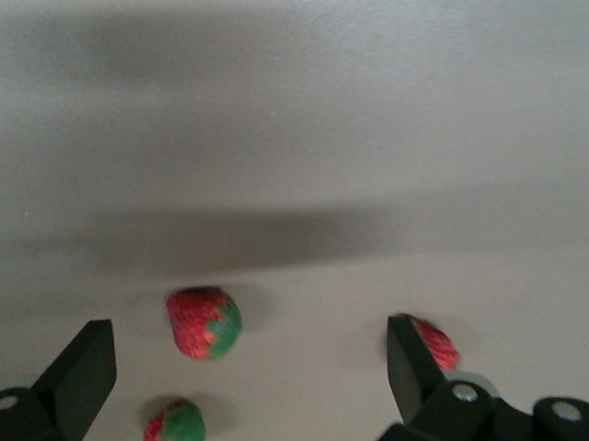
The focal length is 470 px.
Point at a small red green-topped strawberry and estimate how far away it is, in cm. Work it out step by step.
Location: (205, 321)
Edges: (198, 287), (214, 359)
Size in the image = √((214 - 198)² + (359 - 287)²) = 74 px
Actual size ≈ 3.4 cm
Distance = focal length × actual size / size in the image = 470 × 3.4 / 74 = 21.6 cm
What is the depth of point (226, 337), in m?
0.221
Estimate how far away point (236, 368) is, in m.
0.248
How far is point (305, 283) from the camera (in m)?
0.235
